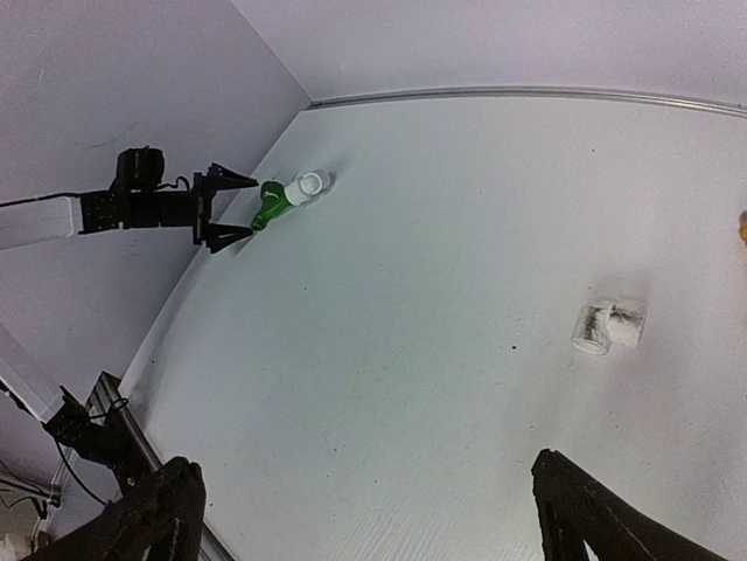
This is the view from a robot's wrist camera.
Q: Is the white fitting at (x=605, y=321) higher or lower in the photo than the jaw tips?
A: Higher.
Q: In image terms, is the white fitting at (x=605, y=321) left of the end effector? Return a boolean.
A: False
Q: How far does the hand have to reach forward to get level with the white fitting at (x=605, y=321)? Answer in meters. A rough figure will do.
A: 0.17 m.
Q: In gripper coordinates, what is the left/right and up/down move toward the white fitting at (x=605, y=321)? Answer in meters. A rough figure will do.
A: 0.19 m to the right; 0.06 m down.
